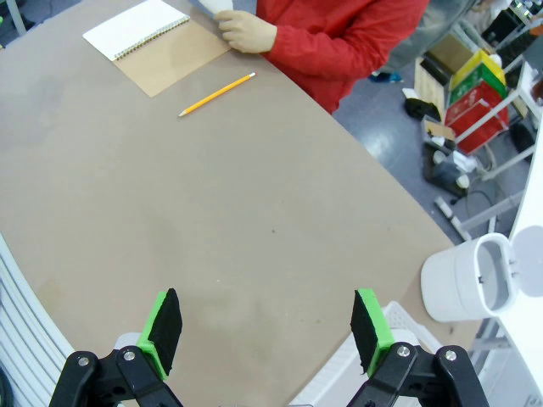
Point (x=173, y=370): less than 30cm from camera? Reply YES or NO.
NO

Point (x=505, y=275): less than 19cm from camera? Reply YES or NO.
NO

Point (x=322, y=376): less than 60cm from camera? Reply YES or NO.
YES

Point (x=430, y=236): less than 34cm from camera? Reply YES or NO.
NO

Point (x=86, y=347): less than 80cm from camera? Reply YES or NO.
YES

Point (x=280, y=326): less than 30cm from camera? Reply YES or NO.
NO

